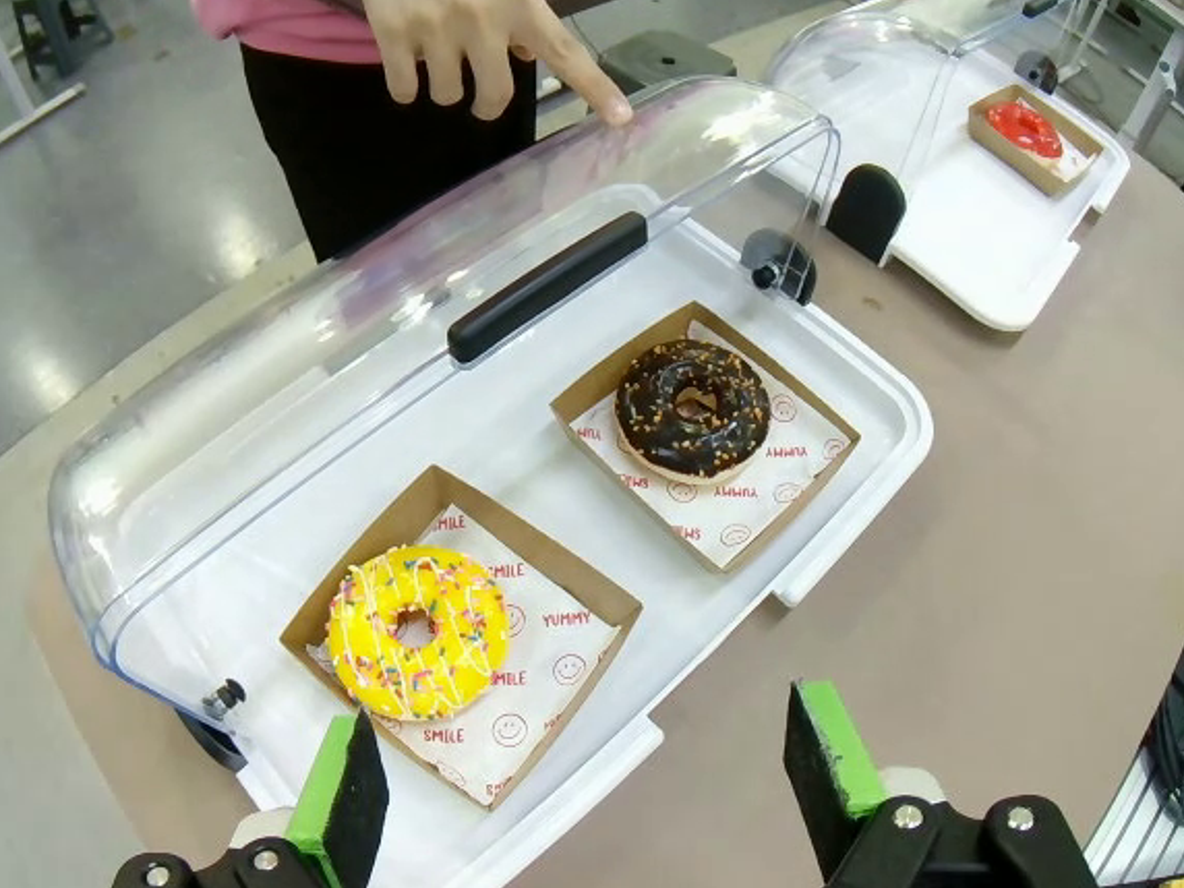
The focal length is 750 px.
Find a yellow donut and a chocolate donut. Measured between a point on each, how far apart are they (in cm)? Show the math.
Yellow donut: at (394, 679), depth ≈ 35.3 cm
Chocolate donut: at (690, 402), depth ≈ 43.9 cm
Offset across the image ≈ 21.4 cm
Depth offset = 43.9 - 35.3 = 8.6 cm
Distance = √(offset across the image² + depth offset²) = √(21.4² + 8.6²) = 23.1 cm
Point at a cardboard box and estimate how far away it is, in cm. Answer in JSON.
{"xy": [435, 489], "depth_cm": 41.3}
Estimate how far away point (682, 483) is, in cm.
43.9
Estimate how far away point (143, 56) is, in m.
2.353
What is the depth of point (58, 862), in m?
1.056
